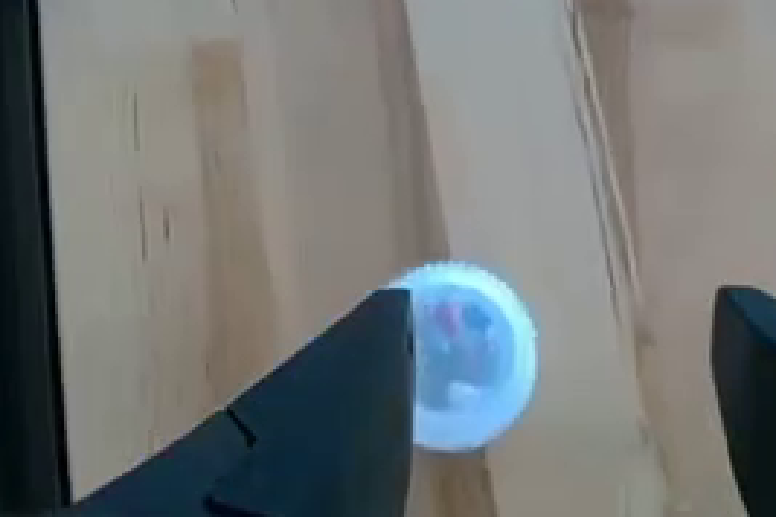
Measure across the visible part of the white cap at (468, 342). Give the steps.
True size ≈ 4.3 cm
Opposite edges: (456, 261), (483, 445)
Size in the image = √((483 - 456)² + (445 - 261)²) = 186 px
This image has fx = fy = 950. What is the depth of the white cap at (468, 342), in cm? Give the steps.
Distance from the camera = focal length · true size / size in the image = 950 · 4.3 / 186 = 22.0 cm
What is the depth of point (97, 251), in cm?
22.7
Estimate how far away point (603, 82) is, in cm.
24.1
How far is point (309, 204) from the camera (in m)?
0.231
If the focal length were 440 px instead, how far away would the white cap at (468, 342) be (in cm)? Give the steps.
Distance from the camera = focal length · true size / size in the image = 440 · 4.3 / 186 = 10.2 cm
